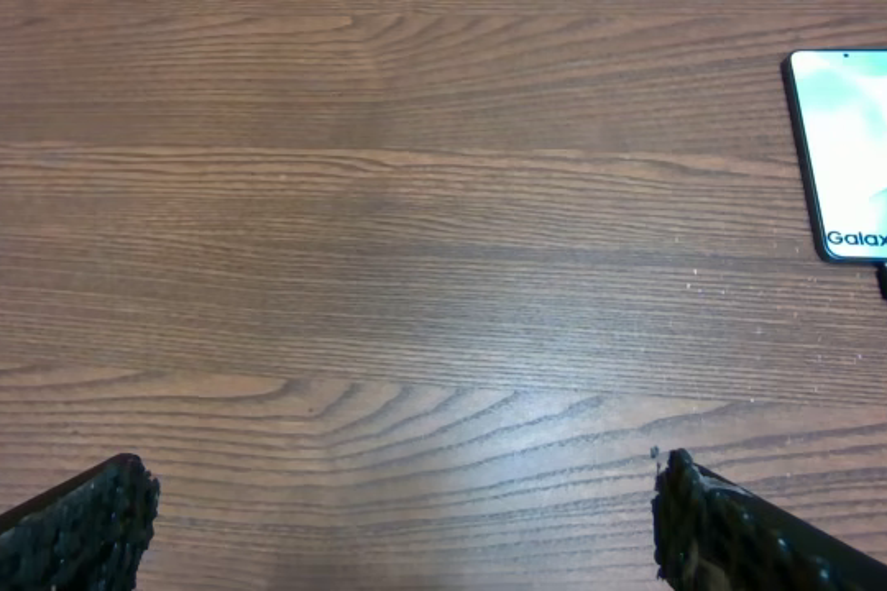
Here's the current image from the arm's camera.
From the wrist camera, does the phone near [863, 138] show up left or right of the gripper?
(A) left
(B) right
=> (B) right
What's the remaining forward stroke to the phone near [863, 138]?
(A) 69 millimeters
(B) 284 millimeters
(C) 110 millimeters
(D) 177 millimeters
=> (B) 284 millimeters
